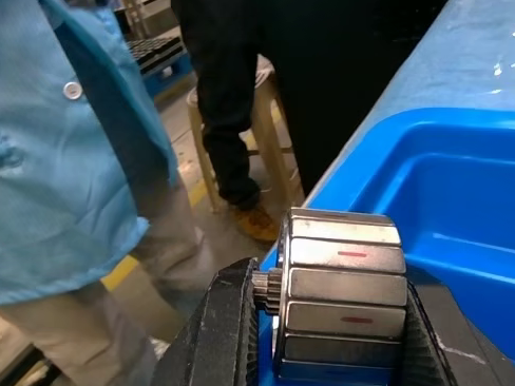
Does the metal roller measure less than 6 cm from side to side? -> yes
